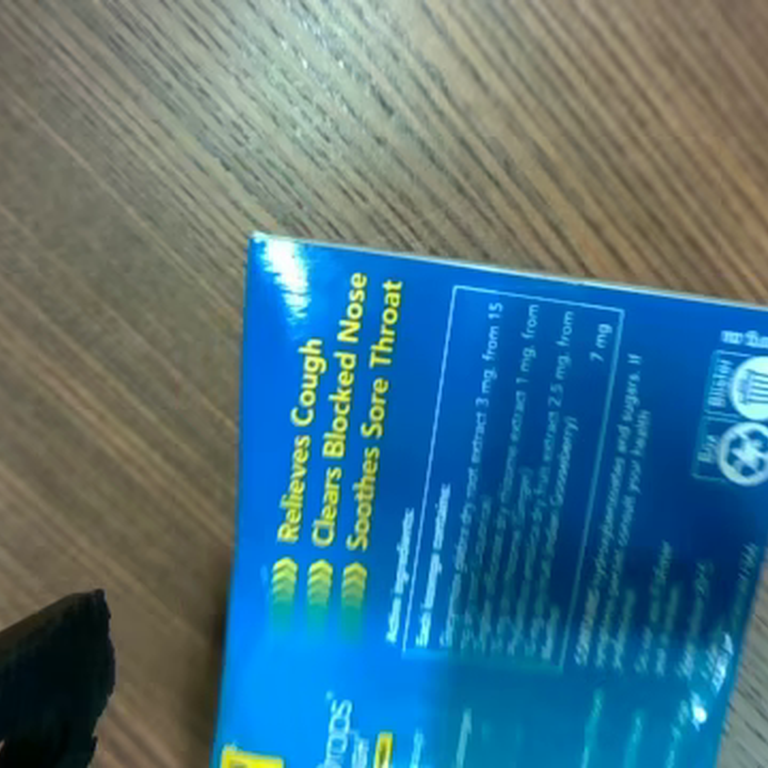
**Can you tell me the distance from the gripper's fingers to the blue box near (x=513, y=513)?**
19 millimeters

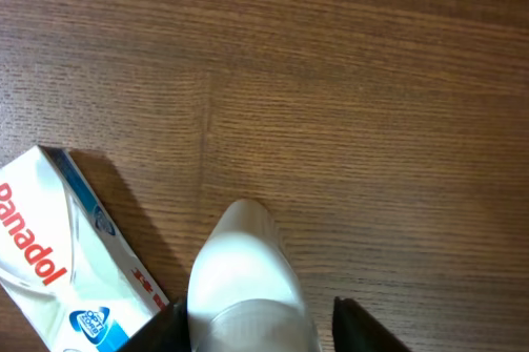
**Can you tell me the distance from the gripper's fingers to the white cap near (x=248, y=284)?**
19 millimeters

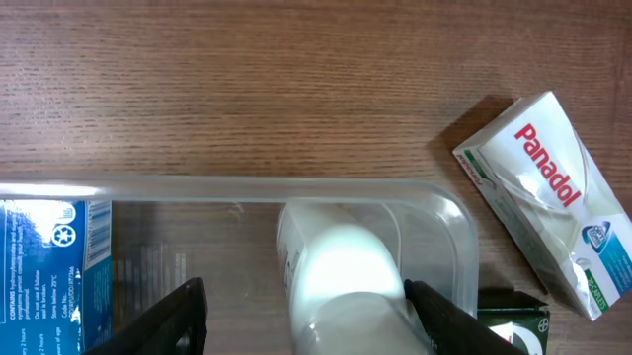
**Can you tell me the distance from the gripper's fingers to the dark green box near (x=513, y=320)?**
134 millimeters

